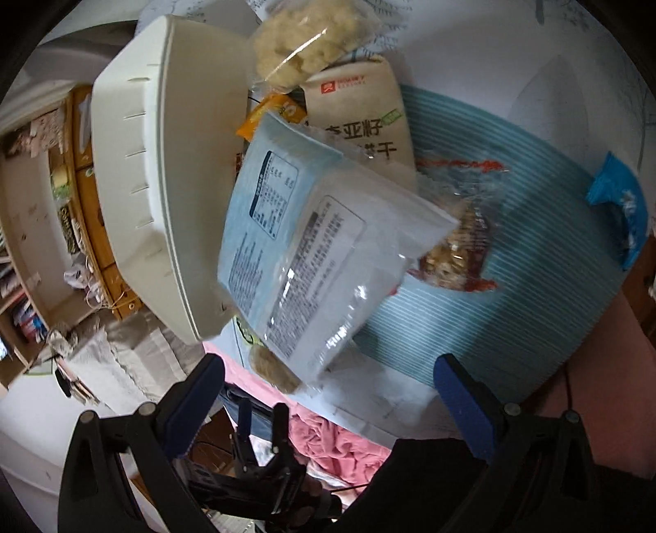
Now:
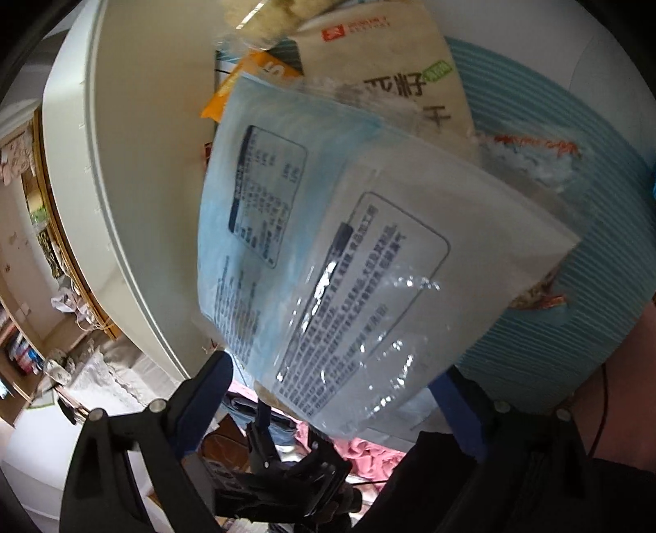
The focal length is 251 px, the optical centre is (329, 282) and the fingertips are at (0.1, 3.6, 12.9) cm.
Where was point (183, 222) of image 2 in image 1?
[213, 208]
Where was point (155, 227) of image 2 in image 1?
[194, 209]
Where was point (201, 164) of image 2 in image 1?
[232, 167]
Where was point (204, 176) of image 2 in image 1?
[236, 178]
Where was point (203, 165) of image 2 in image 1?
[234, 168]
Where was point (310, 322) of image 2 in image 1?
[293, 275]
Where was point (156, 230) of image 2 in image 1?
[195, 212]
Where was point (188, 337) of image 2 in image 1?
[204, 302]
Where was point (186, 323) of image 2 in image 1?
[205, 289]
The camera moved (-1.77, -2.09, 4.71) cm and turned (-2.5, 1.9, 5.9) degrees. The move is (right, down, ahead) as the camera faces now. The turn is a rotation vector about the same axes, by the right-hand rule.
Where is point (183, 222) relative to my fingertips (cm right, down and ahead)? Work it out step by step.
In image 1: (213, 208)
Lens distortion: large, but it mostly cancels out here
Without the rotation = (213, 208) rotated by (2.5, -1.9, -5.9) degrees = (193, 208)
Disparity in y = 208 − 222 = -14 px
Pixels from centre = 208 − 282 = -74 px
Depth = (focal length × move down − pixels from centre × move ahead) / disparity = (251 × (-2.09) − (-74) × 4.71) / (-14) = (-524.59 − (-348.54)) / (-14) = -176.05 / (-14) = 12.6 cm
Right of the camera ≈ -8.6 cm
Down from the camera ≈ -3.6 cm
Offset = (right, down, depth) − fingertips = (-8.6, -3.6, 12.6) − (0.1, 3.6, 12.9) = (-8.7, -7.2, -0.3) cm
Between the fingers? no
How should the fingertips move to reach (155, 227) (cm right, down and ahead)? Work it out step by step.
In image 1: (194, 209)
Lens distortion: too large to triangulate
Depth ≈ 11.0 cm
Right of the camera ≈ -9.5 cm
Down from the camera ≈ -3.0 cm
Offset = (right, down, depth) − fingertips = (-9.5, -3.0, 11.0) − (0.1, 3.6, 12.9) = (-9.6, -6.6, -1.9) cm
Between the fingers? no
